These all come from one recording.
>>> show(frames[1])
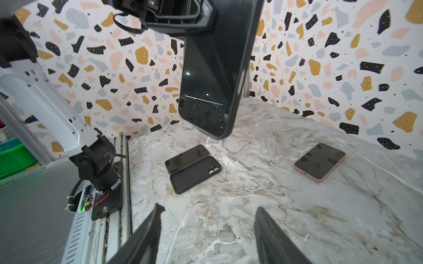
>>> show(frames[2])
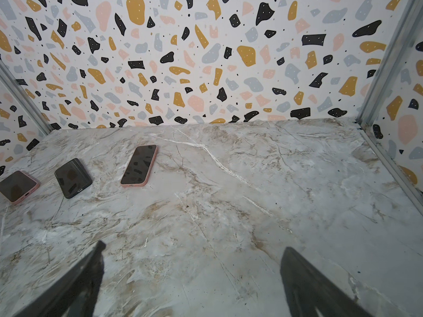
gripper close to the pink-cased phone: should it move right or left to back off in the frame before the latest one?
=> Left
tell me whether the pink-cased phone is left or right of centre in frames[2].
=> Left
